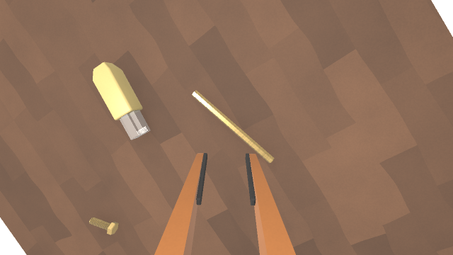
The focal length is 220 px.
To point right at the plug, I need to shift 64 millimeters left and 26 millimeters up.
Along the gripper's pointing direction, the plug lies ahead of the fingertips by 22 millimeters.
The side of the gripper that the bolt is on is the left.
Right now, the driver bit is 18 millimeters from the gripper tips.
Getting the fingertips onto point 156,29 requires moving 43 millimeters left, 62 millimeters up and 44 millimeters forward.
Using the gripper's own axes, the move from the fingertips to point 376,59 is 78 millimeters right, 50 millimeters up and 16 millimeters forward.
